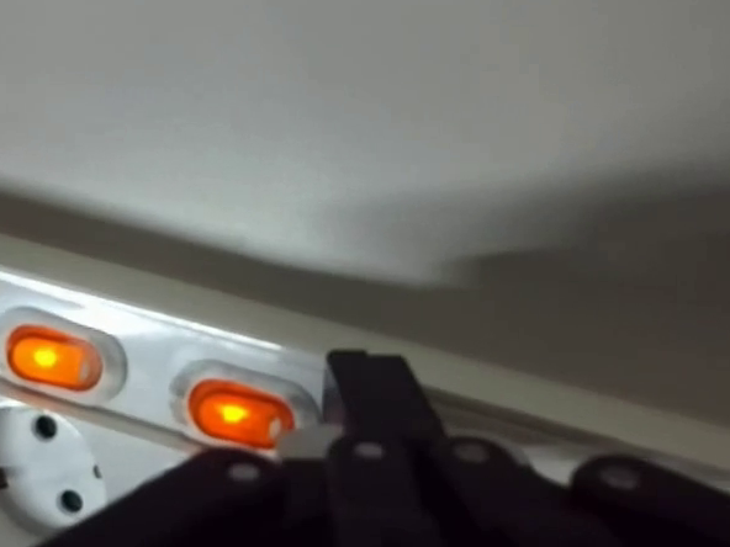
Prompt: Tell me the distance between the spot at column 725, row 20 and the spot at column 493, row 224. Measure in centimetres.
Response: 5.9 centimetres

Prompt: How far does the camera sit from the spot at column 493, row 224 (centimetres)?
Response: 20.8 centimetres

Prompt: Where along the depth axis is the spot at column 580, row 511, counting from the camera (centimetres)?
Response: 12.1 centimetres

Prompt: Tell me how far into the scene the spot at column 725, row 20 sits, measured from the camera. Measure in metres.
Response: 0.198 metres

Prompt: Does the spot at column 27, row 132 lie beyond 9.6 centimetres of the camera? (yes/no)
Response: Yes

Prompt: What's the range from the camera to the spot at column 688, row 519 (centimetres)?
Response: 11.9 centimetres

